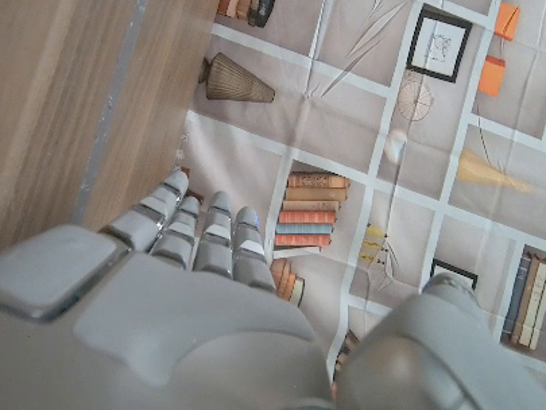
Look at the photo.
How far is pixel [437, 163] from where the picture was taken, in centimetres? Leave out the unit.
57.3
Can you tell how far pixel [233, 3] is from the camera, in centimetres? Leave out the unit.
51.3
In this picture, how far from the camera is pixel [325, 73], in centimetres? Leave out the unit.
53.9
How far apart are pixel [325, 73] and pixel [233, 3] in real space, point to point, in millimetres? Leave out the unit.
195
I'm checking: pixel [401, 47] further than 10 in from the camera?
Yes
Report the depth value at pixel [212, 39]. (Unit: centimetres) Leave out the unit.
50.7
